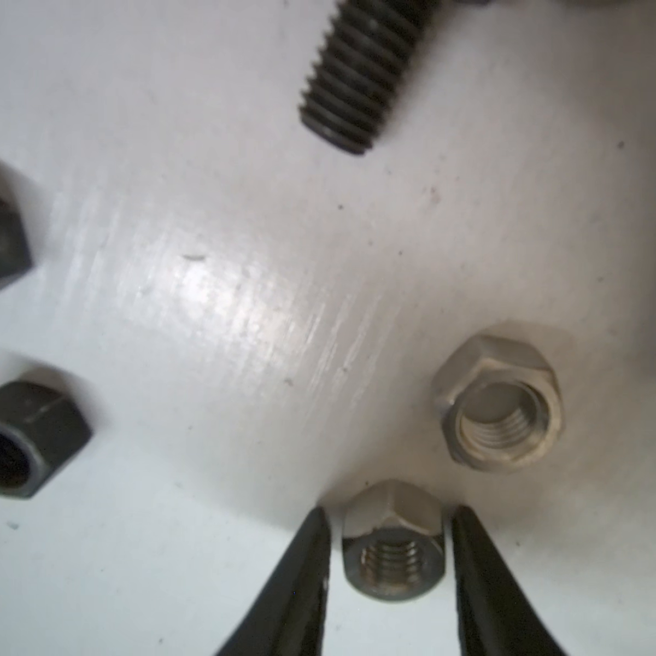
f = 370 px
Prompt: If the black nut near (12, 438) slid sideways at a constant speed, which way, right or left, would get it out of the photo sooner?
Response: left

Prompt: Which would a vertical shutter slit moving right-to-left across the frame expose last, the silver nut near (394, 515) or the black nut near (12, 438)?
Response: the black nut

Prompt: To get the silver nut near (394, 515) sharp after focusing on the black screw near (376, 28), would the focus have to move farther out?
Response: yes

Prompt: Suppose scene points in front of the lens get negative z values. Which object's z is the minimum of the two, the silver nut near (394, 515) or the black screw near (376, 28)?
Response: the silver nut

Prompt: If this picture were rotated 90 degrees clockwise, which of the black screw near (376, 28) or the black nut near (12, 438) would be further left?
Response: the black nut

Prompt: A scan reads the image's pixels row by row starting from the top. Which does it reach first, the black nut near (12, 438) or the black screw near (376, 28)?
Response: the black screw

